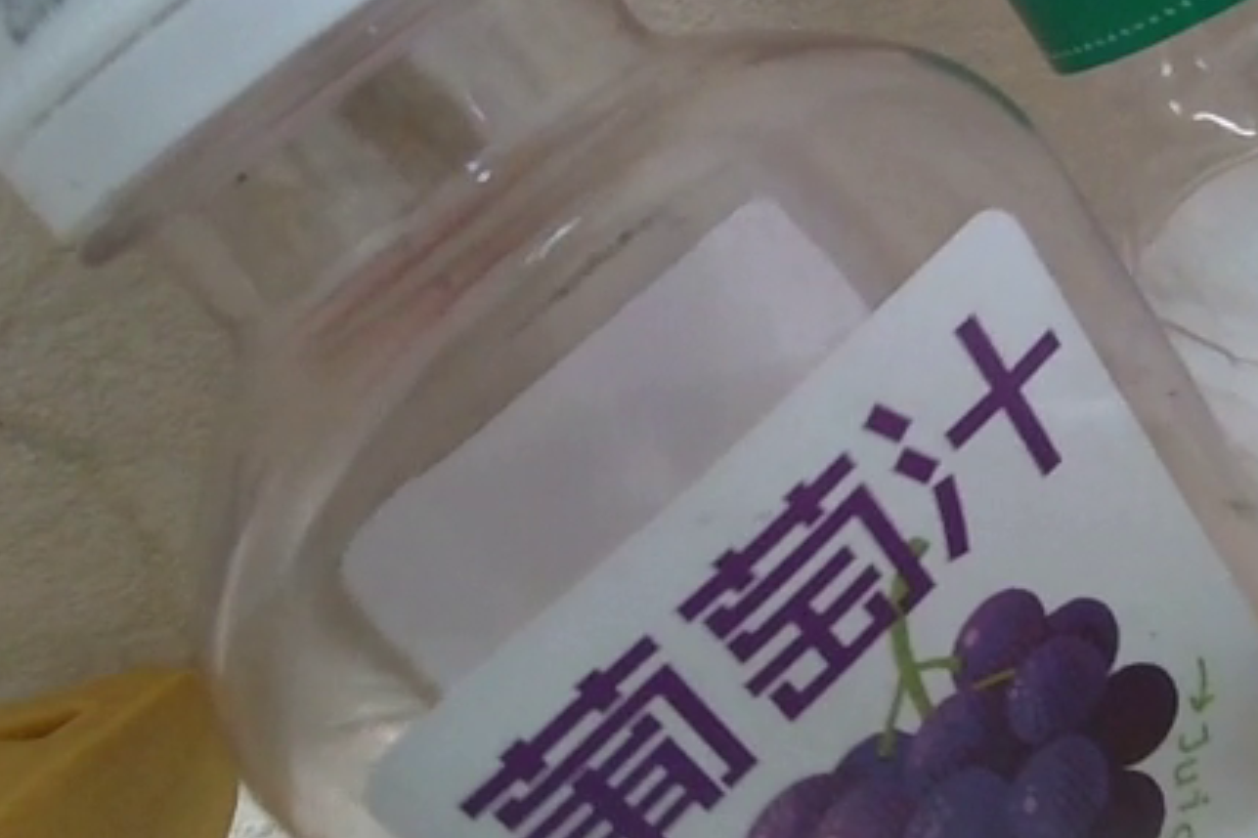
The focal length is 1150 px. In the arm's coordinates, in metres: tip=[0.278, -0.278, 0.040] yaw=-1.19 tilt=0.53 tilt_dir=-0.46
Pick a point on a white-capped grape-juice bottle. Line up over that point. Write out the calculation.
White-capped grape-juice bottle: pixel (722, 473)
Where the gripper would land: (778, 708)
Gap right in the picture ≈ -0.012 m
Gap up in the picture ≈ 0.026 m
Picture right, in the arm's axes = (cos(yaw), sin(yaw)) = (cos(-1.19), sin(-1.19)) = (0.372, -0.928)
Picture up, in the arm's axes = (-sin(yaw), cos(yaw)) = (0.928, 0.372)
Move = gap right × picture right + gap up × picture up = -0.012 × (0.372, -0.928) + 0.026 × (0.928, 0.372) = (0.020, 0.021) m
New position = tip + move = (0.278, -0.278) + (0.020, 0.021) = (0.298, -0.257) m
Distance to move = √(0.020² + 0.021²) = 0.029 m
Lined up to begin with (within 0.02 m)? 0.029 ≥ 0.02, so no
